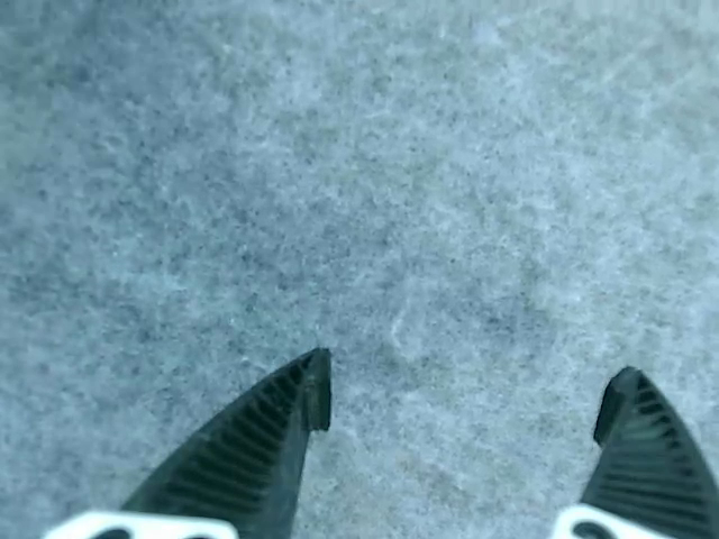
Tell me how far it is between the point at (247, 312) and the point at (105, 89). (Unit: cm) 6.7 cm
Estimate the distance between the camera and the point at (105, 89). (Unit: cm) 12.9 cm
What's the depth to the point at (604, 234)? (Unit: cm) 13.5 cm
